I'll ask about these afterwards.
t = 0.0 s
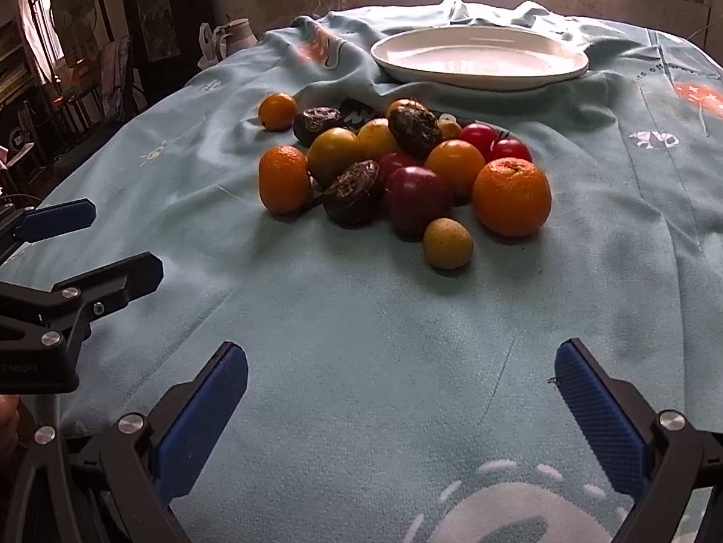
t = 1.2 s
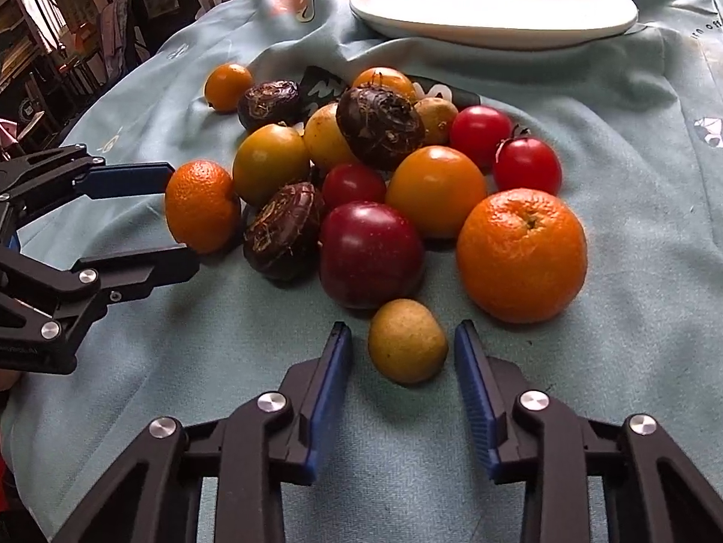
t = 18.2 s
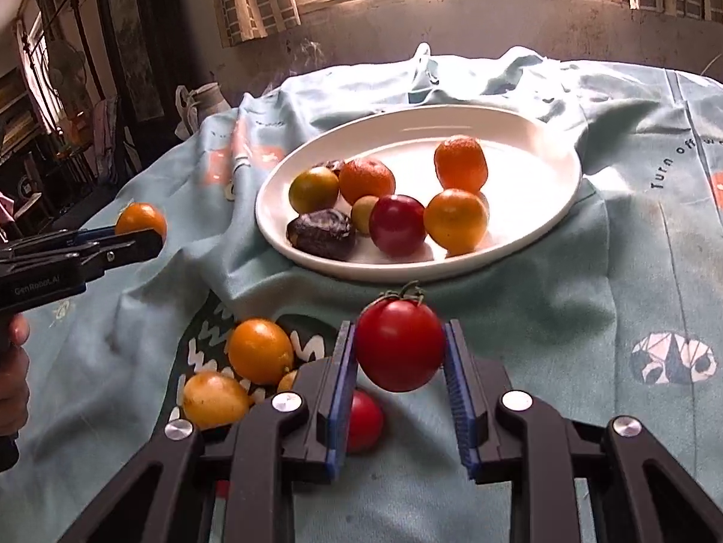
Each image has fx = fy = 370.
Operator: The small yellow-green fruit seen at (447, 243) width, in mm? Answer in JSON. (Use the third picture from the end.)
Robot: {"result_mm": 25}
